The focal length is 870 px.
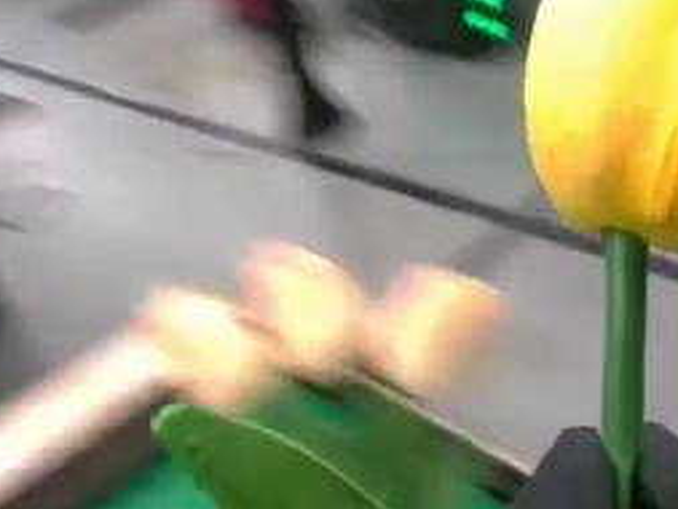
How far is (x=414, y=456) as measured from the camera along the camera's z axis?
33.1cm

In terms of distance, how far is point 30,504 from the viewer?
0.76 meters

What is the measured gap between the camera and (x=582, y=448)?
0.296 feet

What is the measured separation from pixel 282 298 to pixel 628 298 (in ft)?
0.80

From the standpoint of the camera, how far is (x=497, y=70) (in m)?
3.87

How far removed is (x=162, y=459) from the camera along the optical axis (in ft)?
2.56

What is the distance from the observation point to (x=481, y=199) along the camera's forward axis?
289.0 centimetres

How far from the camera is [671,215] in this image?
8.8 centimetres

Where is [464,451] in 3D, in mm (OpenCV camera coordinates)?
(50, 78, 339)

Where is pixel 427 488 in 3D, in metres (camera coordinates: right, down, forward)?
(0.034, 0.090, 0.330)

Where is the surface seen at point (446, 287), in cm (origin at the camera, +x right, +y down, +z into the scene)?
(4.1, 1.3, 32.8)

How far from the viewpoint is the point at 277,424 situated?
32.8cm

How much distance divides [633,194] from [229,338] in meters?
0.24

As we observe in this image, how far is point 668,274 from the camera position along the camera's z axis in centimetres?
228.9
